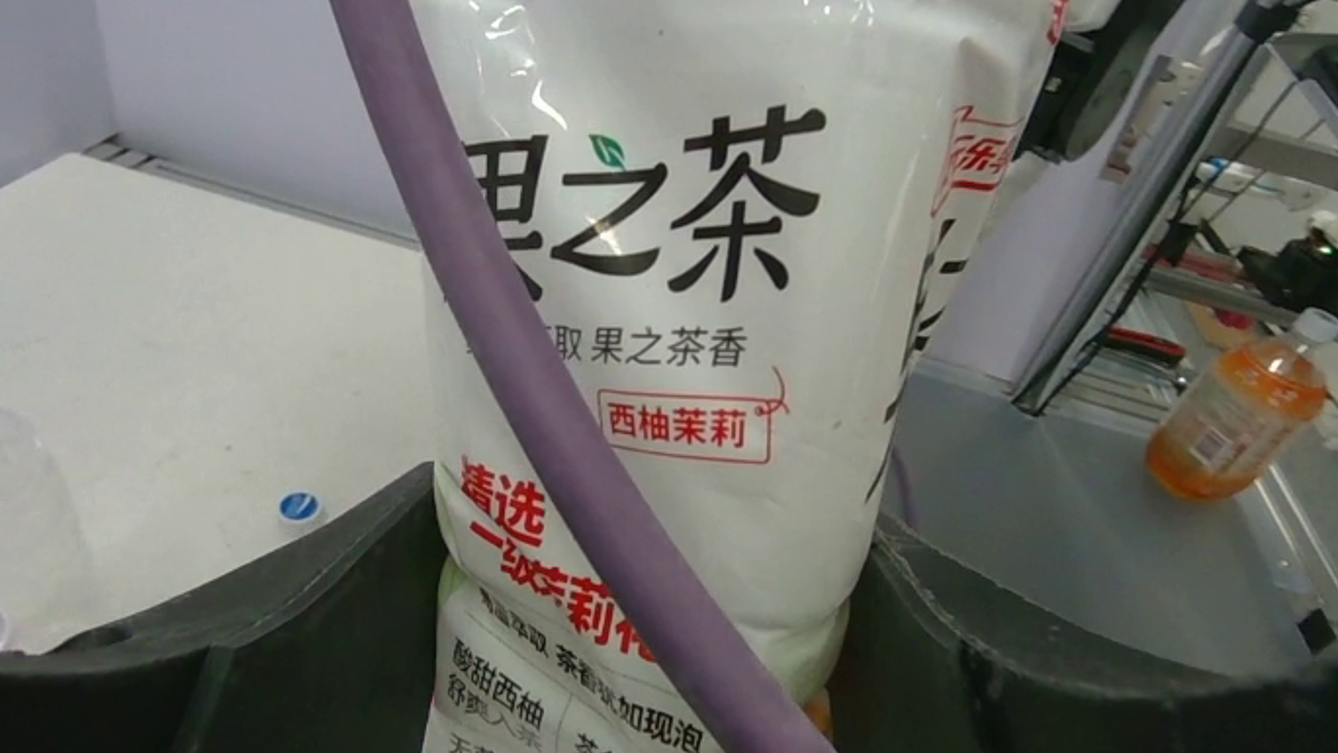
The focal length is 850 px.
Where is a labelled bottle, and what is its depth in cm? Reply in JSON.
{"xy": [1241, 411], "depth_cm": 76.3}
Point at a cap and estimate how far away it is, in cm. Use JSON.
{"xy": [1317, 329], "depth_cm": 73.9}
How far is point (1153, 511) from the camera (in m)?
0.804
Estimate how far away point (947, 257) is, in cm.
9.4
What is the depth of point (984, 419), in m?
0.858
